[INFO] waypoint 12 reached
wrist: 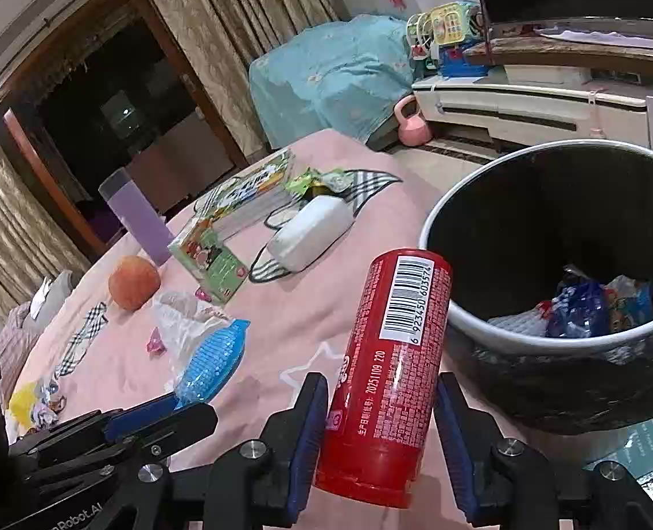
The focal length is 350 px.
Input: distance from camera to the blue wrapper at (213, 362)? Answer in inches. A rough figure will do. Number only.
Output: 7
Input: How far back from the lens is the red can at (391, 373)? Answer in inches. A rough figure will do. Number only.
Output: 4
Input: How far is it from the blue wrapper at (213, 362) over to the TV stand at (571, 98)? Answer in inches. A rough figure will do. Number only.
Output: 43
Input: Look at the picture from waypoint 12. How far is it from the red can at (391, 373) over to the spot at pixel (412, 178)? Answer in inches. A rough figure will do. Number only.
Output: 14
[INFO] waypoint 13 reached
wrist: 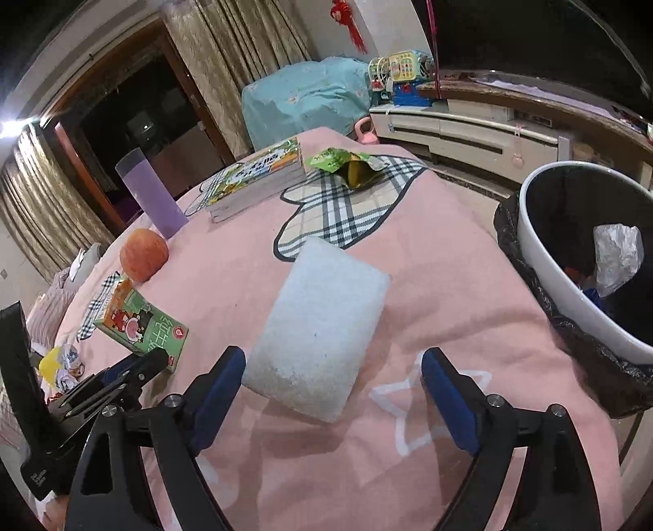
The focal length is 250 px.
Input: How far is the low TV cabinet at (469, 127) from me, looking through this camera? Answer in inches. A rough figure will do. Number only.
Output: 32
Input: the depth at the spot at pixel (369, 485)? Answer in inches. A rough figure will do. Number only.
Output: 3
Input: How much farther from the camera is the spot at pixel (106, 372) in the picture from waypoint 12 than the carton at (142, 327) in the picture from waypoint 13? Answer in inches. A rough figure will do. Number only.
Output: 10
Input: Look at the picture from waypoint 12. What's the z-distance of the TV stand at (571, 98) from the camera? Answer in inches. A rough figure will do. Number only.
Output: 30
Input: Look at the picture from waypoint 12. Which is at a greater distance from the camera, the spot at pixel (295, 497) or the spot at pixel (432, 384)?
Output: spot at pixel (432, 384)
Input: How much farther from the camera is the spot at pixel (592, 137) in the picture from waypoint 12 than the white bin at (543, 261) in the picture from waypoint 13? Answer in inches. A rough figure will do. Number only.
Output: 26
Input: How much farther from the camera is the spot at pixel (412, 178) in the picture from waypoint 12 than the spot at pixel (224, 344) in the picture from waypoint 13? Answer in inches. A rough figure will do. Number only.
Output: 9
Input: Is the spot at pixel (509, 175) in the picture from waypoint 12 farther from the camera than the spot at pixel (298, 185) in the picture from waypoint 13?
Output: no
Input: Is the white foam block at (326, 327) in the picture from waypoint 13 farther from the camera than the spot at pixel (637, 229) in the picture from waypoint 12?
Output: no
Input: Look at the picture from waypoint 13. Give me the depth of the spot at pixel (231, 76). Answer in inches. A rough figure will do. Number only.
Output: 61
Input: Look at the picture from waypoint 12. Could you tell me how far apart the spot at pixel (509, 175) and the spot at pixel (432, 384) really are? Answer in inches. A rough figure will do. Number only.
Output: 9
